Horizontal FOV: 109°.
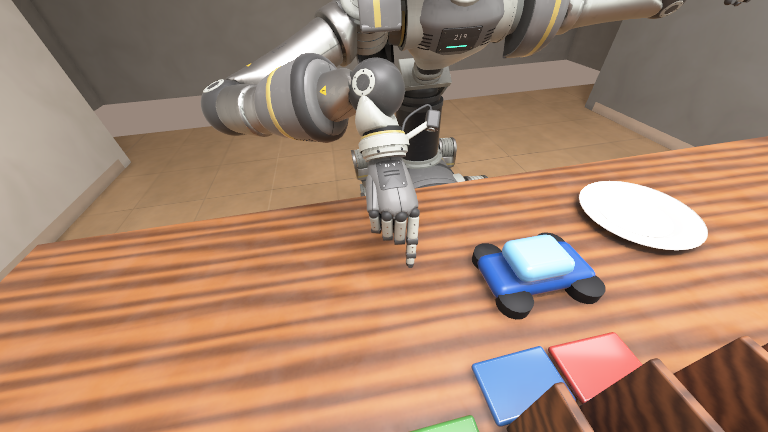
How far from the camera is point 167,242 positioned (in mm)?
488

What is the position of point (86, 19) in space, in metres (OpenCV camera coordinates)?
(-3.132, -2.069, 2.906)

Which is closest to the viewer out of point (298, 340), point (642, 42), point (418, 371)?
point (418, 371)

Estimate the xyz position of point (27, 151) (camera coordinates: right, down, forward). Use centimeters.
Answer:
(-201.1, -36.4, 155.7)

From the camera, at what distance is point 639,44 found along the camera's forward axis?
7.331 feet

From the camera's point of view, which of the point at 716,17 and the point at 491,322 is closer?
the point at 491,322

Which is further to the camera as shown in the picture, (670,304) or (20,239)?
(20,239)

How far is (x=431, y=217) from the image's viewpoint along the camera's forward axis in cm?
51.1

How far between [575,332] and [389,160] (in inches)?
12.44

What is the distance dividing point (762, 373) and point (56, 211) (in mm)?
2681

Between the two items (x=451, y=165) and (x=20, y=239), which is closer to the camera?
(x=451, y=165)

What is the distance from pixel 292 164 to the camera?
218.7 centimetres

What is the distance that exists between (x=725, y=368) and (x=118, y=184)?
9.640 feet

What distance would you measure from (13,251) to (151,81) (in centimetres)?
281.8

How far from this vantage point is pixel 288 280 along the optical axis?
418 mm

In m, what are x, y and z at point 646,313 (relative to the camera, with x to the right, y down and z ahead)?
(0.341, 0.126, 0.358)

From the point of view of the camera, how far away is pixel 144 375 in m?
0.33

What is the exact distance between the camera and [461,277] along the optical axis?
410 millimetres

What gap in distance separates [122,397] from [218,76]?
162.03 inches

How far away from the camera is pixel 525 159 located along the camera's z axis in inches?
83.13

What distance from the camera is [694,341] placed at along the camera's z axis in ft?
1.08

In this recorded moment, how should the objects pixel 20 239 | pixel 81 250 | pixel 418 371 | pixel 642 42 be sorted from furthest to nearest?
pixel 642 42, pixel 20 239, pixel 81 250, pixel 418 371

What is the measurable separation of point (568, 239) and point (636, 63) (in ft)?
9.37
